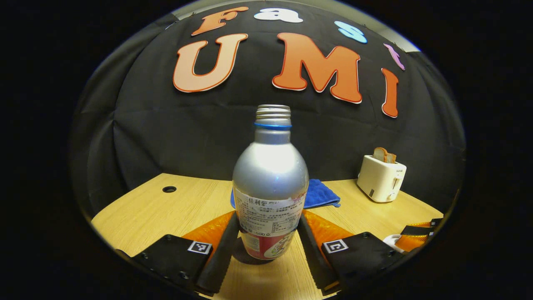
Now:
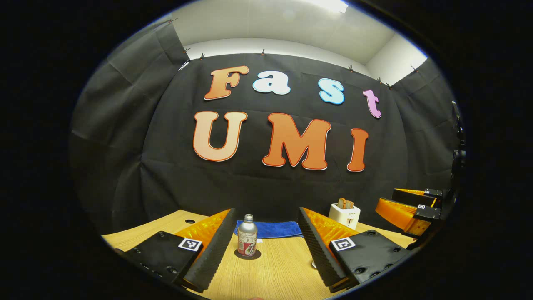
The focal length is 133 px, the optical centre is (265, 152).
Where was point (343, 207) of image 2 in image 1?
[384, 160]
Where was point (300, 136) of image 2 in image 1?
[325, 57]
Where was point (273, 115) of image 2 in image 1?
[284, 34]
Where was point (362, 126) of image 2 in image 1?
[390, 70]
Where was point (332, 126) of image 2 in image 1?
[361, 58]
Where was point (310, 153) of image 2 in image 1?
[340, 79]
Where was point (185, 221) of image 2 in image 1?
[165, 188]
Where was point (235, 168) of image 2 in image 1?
[230, 98]
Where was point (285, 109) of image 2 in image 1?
[300, 31]
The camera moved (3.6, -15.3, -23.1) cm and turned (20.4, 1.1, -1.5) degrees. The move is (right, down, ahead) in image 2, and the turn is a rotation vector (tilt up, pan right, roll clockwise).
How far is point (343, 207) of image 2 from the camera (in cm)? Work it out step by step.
Same point in image 1: (384, 160)
Lens distortion: too large to triangulate
Depth by eye ≈ 55.5 cm
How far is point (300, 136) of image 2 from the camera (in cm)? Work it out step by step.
Same point in image 1: (325, 57)
Lens distortion: too large to triangulate
Depth by eye ≈ 71.8 cm
